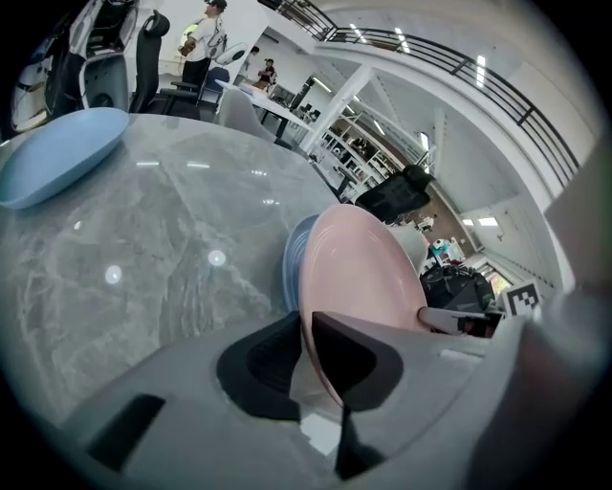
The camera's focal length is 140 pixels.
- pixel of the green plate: Not in this picture.
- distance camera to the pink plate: 150 millimetres.
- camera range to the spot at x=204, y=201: 161 millimetres.
